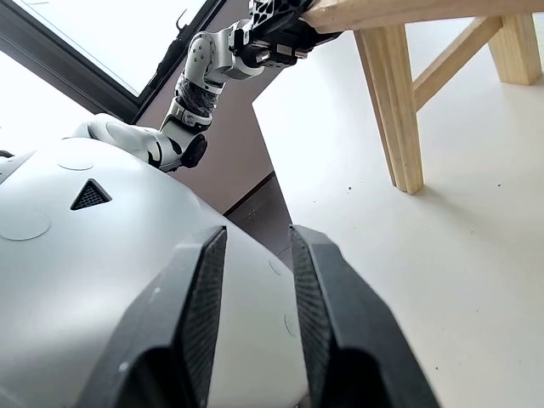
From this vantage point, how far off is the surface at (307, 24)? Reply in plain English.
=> The surface at (307, 24) has a depth from the camera of 24.1 cm.
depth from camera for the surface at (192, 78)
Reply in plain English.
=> The range from the camera to the surface at (192, 78) is 36.6 cm.
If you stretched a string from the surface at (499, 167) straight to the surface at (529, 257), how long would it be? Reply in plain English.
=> The distance separating the surface at (499, 167) and the surface at (529, 257) is roughly 9.8 cm.
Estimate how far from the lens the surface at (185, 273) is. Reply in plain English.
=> From the viewpoint of this photo, the surface at (185, 273) is 6.9 cm away.
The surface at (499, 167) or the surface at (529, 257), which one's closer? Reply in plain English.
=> Looking at the surface at (529, 257) and the surface at (499, 167), the camera sits closer to the surface at (529, 257).
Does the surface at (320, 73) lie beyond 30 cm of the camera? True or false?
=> true
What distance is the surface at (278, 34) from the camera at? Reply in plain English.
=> Measured from the camera, the surface at (278, 34) is 25.7 cm away.
